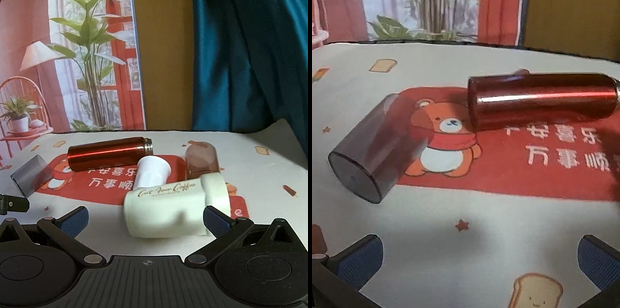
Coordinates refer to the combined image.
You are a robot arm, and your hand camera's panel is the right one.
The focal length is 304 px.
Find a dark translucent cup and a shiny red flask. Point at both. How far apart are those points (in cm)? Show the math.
Dark translucent cup: at (379, 148), depth ≈ 26.3 cm
Shiny red flask: at (545, 102), depth ≈ 33.8 cm
Difference across the image ≈ 17.6 cm
Depth difference = 33.8 - 26.3 = 7.5 cm
Straight-line distance = √(difference across the image² + depth difference²) = √(17.6² + 7.5²) = 19.1 cm
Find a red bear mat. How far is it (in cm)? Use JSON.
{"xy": [525, 155], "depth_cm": 33.8}
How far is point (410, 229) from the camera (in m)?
0.267
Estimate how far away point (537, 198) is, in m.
0.297
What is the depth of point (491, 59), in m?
0.485
